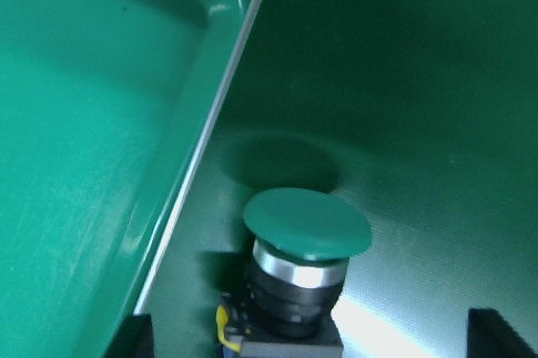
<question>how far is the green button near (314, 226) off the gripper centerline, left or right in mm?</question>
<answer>For the green button near (314, 226): 2 millimeters right.</answer>
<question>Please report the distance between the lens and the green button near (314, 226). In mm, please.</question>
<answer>Somewhere near 154 millimeters.</answer>
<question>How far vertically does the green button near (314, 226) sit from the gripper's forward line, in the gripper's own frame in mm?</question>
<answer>That's 31 millimeters up, gripper frame.</answer>
